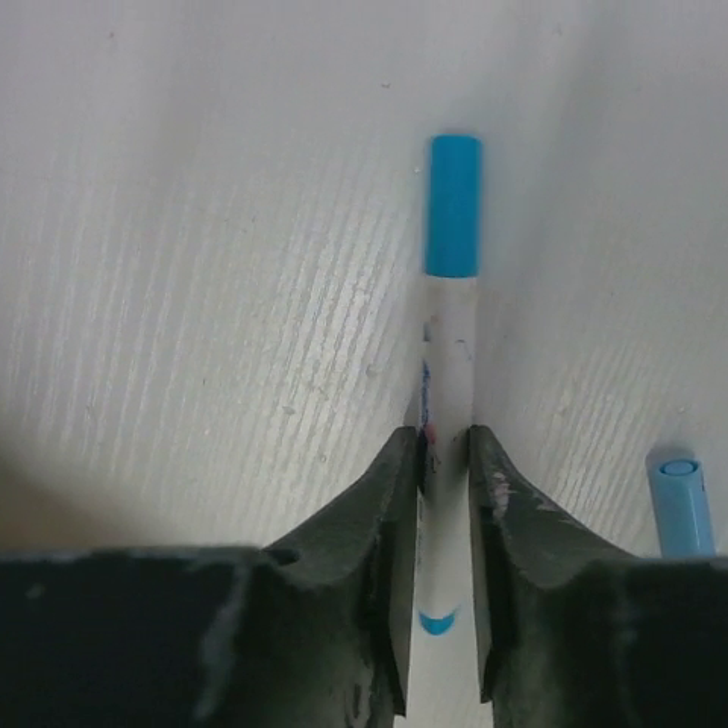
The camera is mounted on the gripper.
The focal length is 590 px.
- What is the longest dimension of the blue pen cap @ (454, 152) (millimeters)? Format: JSON
- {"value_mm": 31}
- Tell me the width of the blue pen cap @ (454, 152) in the real world. Answer in millimeters. Format: JSON
- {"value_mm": 12}
- Tell me the distance between the light blue cap @ (677, 486) and the blue pen cap @ (454, 152). Answer in millimeters. Format: JSON
- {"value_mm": 96}
- In this picture, how far from the camera is the light blue cap @ (677, 486) (millimeters)? Format: JSON
- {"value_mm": 145}
